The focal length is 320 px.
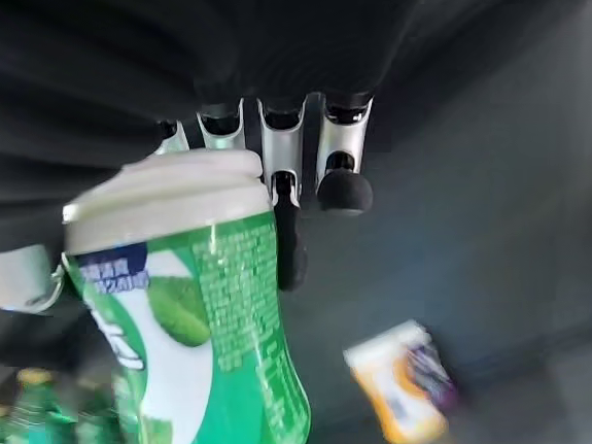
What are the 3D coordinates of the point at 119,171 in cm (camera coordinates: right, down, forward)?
(-3.4, -1.0, 6.2)

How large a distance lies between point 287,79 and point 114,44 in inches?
1.28

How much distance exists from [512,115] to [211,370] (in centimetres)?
35.0

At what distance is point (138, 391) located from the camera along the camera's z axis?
0.081 meters

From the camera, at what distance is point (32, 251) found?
0.217ft

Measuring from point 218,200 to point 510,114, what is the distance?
0.334 meters

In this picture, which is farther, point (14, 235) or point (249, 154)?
point (249, 154)

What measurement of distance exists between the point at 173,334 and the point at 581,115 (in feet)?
1.234

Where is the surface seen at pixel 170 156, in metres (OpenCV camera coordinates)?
(-0.030, -0.016, 0.077)

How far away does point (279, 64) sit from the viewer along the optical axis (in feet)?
0.205

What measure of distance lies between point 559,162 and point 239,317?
0.351 m

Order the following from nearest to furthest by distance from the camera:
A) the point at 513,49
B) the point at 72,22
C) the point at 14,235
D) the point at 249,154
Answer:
the point at 72,22 < the point at 14,235 < the point at 249,154 < the point at 513,49

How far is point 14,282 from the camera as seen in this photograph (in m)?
0.069

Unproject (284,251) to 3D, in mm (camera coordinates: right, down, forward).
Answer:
(-4, 11, 113)

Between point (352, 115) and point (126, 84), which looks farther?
point (352, 115)

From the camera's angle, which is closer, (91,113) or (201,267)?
(91,113)

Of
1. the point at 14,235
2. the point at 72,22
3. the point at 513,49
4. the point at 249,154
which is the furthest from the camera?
the point at 513,49

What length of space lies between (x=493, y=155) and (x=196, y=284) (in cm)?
33.9

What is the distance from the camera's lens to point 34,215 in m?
0.059

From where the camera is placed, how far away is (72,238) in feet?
0.237

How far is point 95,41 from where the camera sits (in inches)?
1.68

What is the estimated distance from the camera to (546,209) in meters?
0.323

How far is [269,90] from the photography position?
6.9cm
